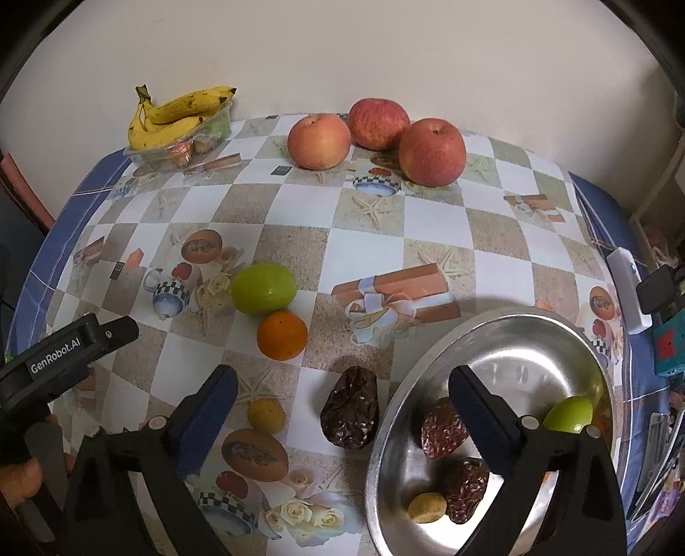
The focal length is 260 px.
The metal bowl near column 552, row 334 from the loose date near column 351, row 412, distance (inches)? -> 6.9
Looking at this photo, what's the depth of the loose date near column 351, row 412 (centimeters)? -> 14.8
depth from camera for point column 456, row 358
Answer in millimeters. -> 171
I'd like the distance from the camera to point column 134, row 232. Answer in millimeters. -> 262
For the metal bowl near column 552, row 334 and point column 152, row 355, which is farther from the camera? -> point column 152, row 355
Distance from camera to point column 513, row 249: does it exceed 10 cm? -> Yes
